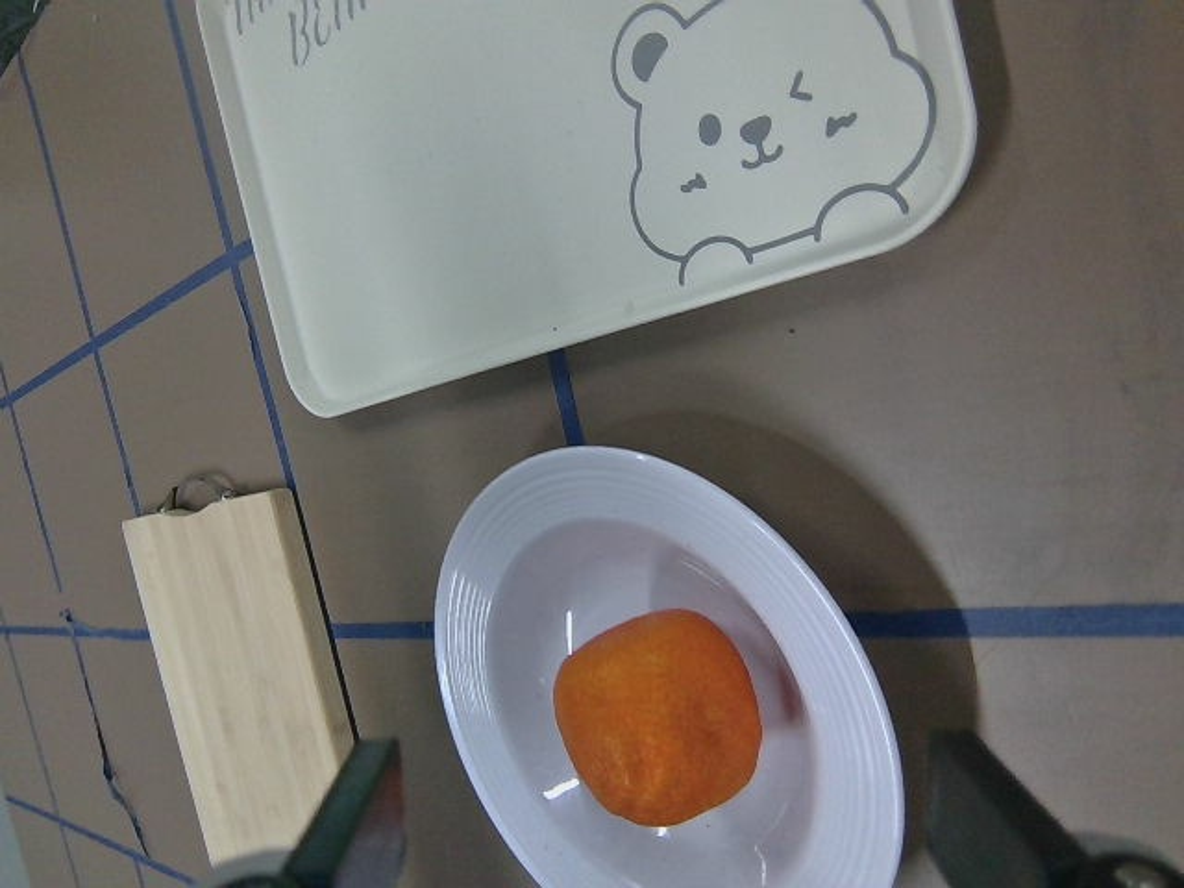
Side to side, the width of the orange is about 6.9 cm.
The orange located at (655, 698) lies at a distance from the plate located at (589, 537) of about 7.9 cm.
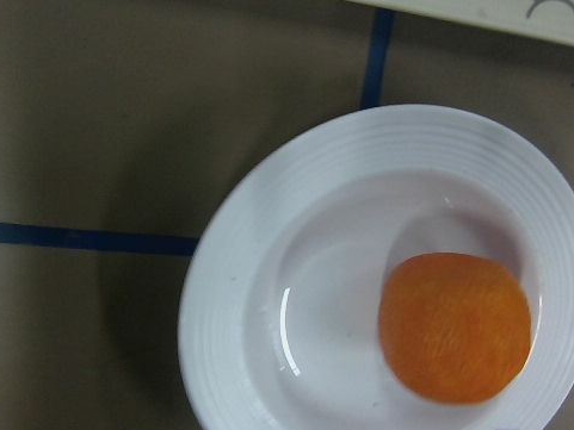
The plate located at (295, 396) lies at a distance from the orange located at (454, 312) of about 10.0 cm.
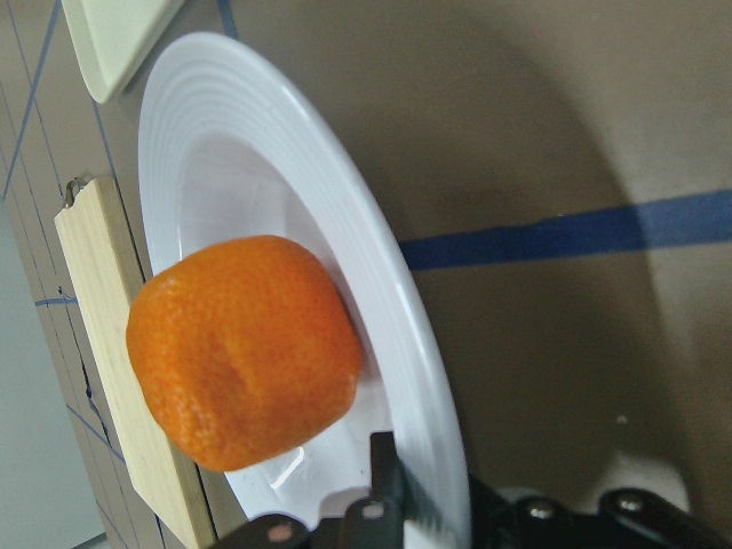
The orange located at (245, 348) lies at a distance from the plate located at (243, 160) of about 7.4 cm.
